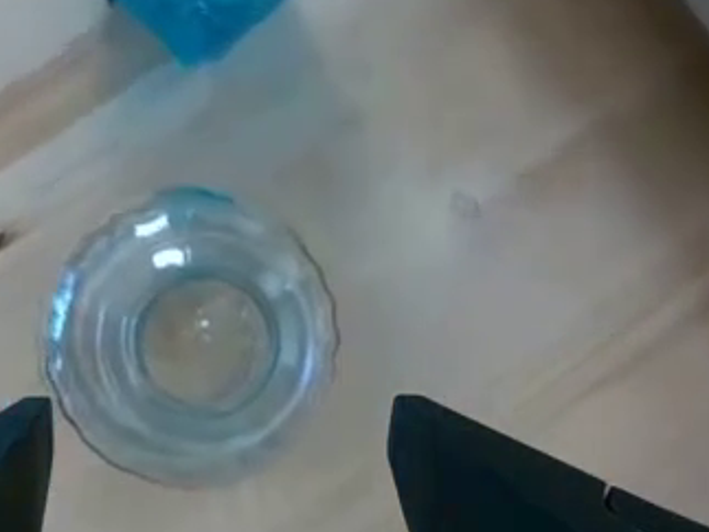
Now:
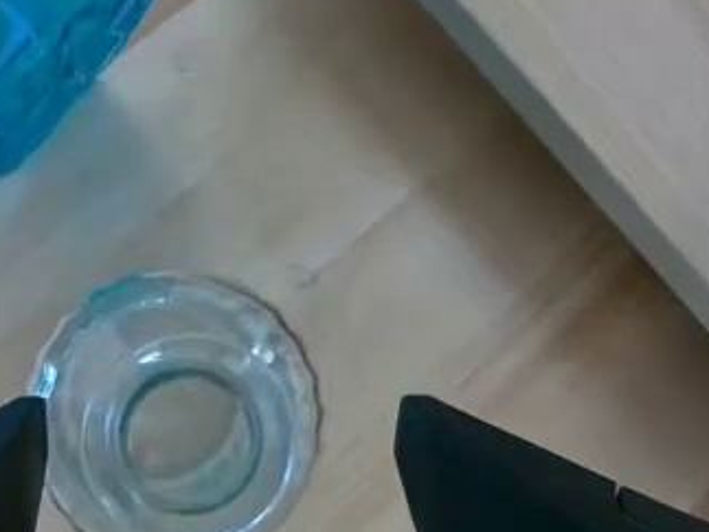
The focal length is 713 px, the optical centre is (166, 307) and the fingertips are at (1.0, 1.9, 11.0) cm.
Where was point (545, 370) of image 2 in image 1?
[697, 330]
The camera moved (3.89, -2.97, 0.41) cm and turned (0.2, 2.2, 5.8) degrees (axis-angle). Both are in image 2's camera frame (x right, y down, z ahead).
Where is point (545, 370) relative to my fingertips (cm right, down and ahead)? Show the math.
In image 1: (697, 330)
Lens distortion: small
With the camera's turn undone = (697, 330) rotated by (-0.2, -2.2, -5.8) degrees = (655, 281)
Disparity in x = 655 - 545 = 110 px
Pixels from centre = 655 - 166 = 489 px
Depth = (focal length * move right - pixels from centre * move ahead) / disparity = (713 * 3.89 - 489 * 0.41) / 110 = (2773.57 - 200.49) / 110 = 2573.08 / 110 = 23.4 cm
Right of the camera = (x - centre x) * depth / focal length = (545 - 166) * 23.4 / 713 = 12.4 cm
Down from the camera = (y - centre y) * depth / focal length = (370 - 307) * 23.4 / 713 = 2.1 cm
From the fingertips = (right, down, depth) - fingertips = (12.4, 2.1, 23.4) - (1.0, 1.9, 11.0) = (11.4, 0.2, 12.4) cm
If I closed now, would that point be between the fingertips? no
